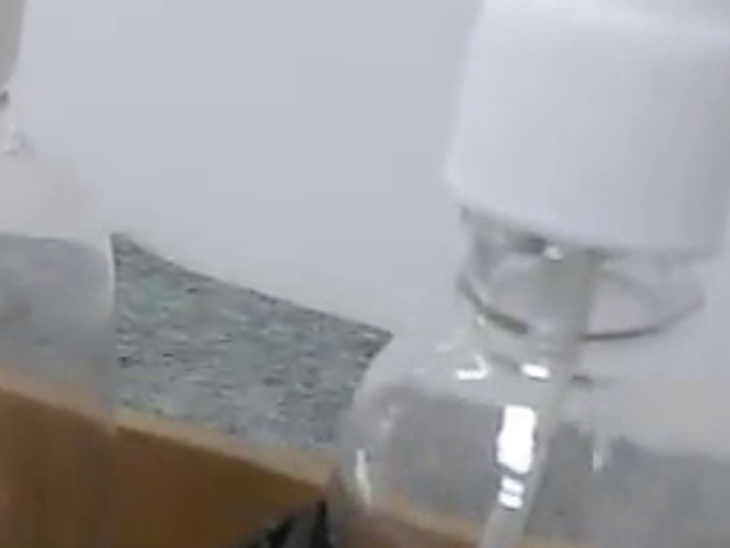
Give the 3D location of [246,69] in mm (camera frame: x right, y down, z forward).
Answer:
(-33, -57, 366)

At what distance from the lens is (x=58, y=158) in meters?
0.410

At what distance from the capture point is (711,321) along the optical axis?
0.317 metres

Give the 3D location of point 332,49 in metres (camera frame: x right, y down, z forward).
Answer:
(-0.009, -0.060, 0.350)

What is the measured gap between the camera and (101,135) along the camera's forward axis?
15.71 inches

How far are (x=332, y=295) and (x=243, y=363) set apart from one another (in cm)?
3.8

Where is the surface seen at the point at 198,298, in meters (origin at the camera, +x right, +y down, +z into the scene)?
(-0.049, 0.007, 0.385)

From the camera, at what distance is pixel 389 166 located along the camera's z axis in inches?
13.84

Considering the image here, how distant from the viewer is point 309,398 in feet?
1.097

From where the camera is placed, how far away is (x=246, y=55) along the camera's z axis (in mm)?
364

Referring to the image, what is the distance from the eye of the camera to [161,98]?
38.3cm

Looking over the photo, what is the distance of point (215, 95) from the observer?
37.4 centimetres

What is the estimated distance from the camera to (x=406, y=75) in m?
0.341
